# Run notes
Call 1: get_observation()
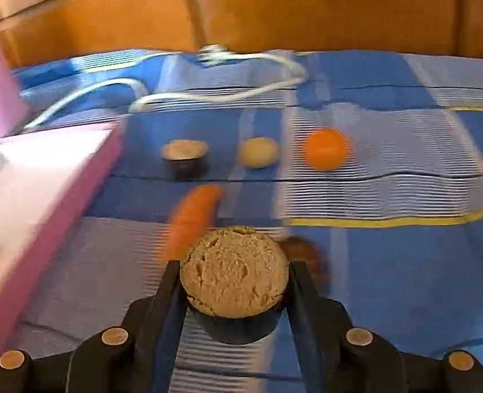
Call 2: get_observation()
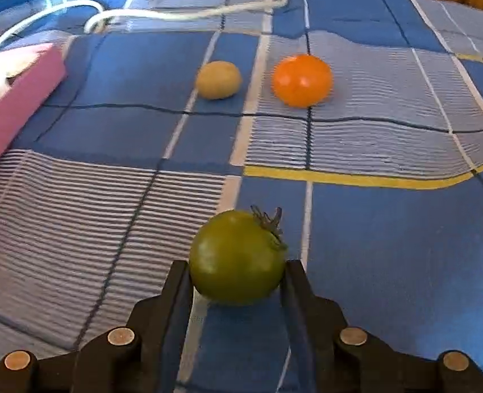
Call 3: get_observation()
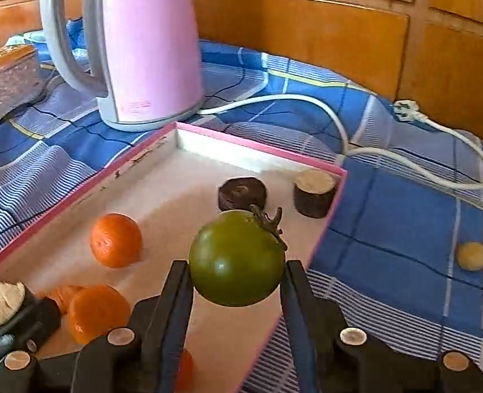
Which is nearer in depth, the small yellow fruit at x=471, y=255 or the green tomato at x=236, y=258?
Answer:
the green tomato
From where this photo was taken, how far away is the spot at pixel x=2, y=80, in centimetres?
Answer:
about 42.0 cm
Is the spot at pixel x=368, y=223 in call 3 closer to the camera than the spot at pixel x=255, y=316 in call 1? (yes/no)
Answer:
no
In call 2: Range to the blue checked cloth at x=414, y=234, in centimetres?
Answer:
about 14.7 cm
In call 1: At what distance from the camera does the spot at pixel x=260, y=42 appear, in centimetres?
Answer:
about 47.0 cm
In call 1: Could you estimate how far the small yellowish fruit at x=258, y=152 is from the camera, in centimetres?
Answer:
about 27.8 cm
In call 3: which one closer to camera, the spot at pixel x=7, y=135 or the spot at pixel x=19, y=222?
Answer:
the spot at pixel x=19, y=222
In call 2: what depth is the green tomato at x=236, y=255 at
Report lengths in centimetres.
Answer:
about 10.7 cm
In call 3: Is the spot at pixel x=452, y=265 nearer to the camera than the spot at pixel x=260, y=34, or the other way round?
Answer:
the spot at pixel x=452, y=265
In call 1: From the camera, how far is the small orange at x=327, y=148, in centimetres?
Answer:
about 25.9 cm
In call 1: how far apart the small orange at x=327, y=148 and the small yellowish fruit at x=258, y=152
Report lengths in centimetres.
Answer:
about 5.6 cm
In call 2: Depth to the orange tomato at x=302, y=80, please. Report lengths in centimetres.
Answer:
about 19.8 cm
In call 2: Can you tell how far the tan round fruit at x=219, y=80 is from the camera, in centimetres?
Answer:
about 21.3 cm
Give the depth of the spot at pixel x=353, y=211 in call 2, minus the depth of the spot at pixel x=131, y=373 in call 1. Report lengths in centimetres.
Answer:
8.8 cm
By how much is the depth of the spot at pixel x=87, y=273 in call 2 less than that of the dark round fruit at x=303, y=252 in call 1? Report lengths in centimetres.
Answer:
4.6 cm
